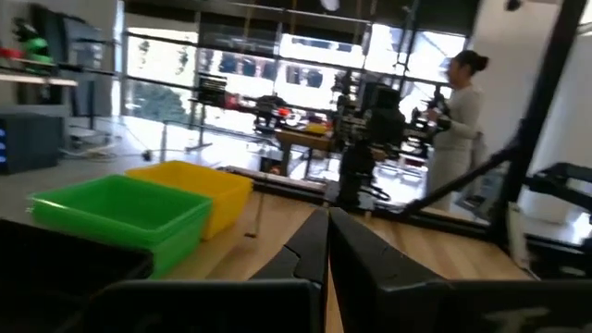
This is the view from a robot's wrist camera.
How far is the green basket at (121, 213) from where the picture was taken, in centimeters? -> about 40.2 cm
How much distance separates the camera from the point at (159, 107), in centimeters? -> about 388.9 cm
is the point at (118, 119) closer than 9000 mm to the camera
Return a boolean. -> true
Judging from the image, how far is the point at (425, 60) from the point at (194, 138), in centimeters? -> about 289.8 cm
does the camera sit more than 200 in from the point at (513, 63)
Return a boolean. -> false
